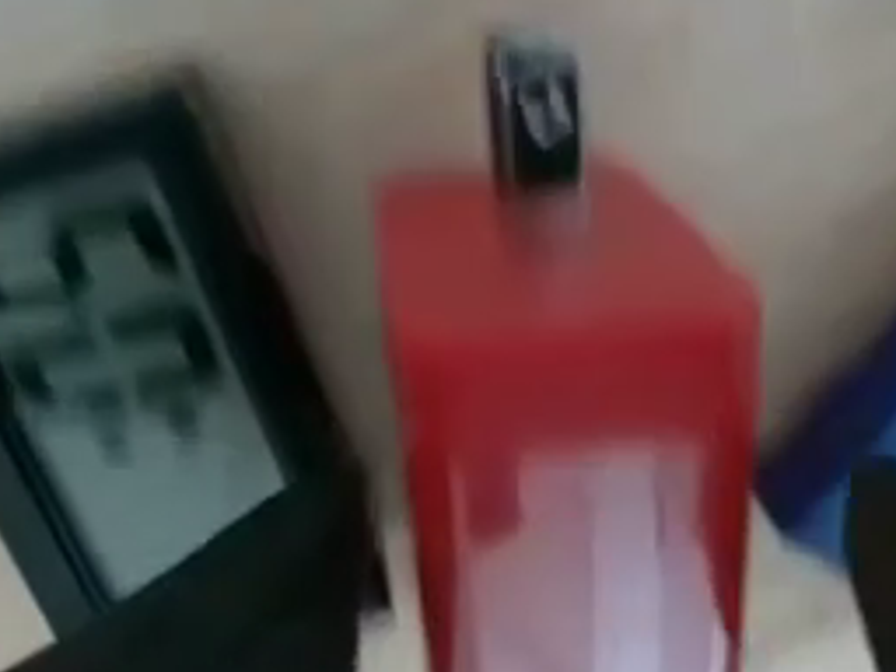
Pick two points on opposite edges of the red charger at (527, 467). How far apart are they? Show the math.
Real span: about 2.7 cm
Endpoints: (406, 481), (751, 442)
Span in pixels = sqrt((751 - 406)^2 + (481 - 442)^2) = 347 px
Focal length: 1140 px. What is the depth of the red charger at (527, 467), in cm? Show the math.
Depth = focal length * real span / span in pixels = 1140 * 2.7 / 347 = 8.9 cm
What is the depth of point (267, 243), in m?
0.123
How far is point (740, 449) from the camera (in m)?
0.088
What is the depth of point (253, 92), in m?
0.117
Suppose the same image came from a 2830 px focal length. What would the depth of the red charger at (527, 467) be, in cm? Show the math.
Depth = focal length * real span / span in pixels = 2830 * 2.7 / 347 = 22.0 cm
